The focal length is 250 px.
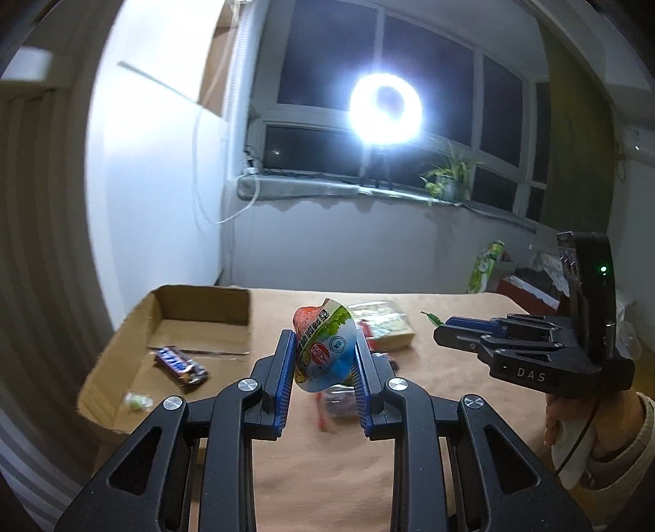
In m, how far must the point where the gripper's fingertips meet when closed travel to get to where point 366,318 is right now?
0.256

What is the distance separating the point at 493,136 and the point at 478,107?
0.913 ft

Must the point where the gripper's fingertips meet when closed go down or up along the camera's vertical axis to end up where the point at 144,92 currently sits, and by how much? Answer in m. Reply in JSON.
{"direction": "up", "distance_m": 0.281}

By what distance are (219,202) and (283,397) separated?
0.798m

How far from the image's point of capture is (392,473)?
7.10 inches

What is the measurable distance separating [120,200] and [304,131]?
1451mm

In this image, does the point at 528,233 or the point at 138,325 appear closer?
the point at 138,325

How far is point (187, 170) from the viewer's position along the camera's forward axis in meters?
0.450

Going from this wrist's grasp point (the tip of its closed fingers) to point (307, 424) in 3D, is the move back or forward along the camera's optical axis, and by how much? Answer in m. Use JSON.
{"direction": "forward", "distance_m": 0.105}

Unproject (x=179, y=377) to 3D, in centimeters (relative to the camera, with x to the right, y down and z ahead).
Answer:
(-16.9, 12.4, 24.4)

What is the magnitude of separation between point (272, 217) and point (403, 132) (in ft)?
1.956

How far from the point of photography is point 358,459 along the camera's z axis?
197 mm

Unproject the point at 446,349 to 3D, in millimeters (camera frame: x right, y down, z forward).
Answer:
(210, 131, 375)

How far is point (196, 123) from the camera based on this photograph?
0.436 m

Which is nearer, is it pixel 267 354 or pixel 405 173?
pixel 267 354

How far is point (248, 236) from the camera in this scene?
0.862 metres

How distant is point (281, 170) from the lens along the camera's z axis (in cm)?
152.1

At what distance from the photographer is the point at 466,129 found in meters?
1.488

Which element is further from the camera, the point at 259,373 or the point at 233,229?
the point at 233,229

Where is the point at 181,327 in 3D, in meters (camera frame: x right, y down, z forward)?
(-0.221, 0.086, 0.346)

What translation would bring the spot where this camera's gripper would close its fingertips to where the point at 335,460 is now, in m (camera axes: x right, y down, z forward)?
(0.013, 0.149, 0.065)

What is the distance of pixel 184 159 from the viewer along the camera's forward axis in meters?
0.419

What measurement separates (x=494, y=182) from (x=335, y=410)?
2.234 m

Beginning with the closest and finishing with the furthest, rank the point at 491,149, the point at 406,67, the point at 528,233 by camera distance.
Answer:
the point at 528,233 → the point at 406,67 → the point at 491,149

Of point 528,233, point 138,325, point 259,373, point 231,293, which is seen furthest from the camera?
point 528,233

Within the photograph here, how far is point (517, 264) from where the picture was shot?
3.293ft

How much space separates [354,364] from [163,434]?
76 mm
